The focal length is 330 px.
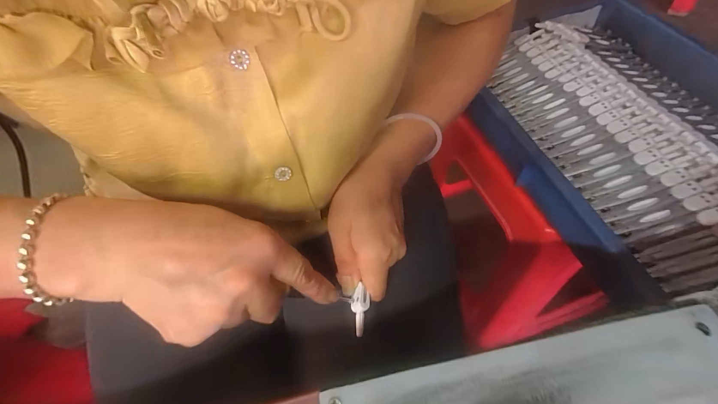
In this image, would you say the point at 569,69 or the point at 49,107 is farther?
the point at 569,69

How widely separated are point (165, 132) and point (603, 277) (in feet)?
1.259

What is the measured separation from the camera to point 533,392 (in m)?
0.152

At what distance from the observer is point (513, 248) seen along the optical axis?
1.503 ft

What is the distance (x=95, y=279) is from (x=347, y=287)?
167 millimetres

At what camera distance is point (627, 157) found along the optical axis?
353 millimetres

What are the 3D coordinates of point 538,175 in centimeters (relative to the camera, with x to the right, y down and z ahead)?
(19.3, -2.9, 35.1)

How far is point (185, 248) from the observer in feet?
0.593

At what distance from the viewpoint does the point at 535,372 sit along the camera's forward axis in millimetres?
156

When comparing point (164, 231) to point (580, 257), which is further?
point (580, 257)

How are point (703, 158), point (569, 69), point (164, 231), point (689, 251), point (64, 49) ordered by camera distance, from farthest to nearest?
point (569, 69)
point (703, 158)
point (689, 251)
point (164, 231)
point (64, 49)

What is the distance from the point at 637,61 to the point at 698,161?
0.197m

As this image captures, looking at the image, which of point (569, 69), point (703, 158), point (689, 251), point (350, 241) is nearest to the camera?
point (350, 241)

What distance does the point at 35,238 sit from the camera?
16.6 centimetres

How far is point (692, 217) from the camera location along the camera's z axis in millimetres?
311

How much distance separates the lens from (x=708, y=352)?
153 mm

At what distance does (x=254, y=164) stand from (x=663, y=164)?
0.401 m

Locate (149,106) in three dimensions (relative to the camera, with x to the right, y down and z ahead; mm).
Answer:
(-115, -52, 179)

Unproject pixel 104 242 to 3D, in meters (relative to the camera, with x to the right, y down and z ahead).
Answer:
(-0.136, 0.021, 0.175)

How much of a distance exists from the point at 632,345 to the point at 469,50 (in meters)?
0.267

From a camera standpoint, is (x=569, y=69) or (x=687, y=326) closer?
(x=687, y=326)

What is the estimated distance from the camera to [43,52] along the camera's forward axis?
14.1cm

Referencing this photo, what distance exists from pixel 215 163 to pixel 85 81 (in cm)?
7.5
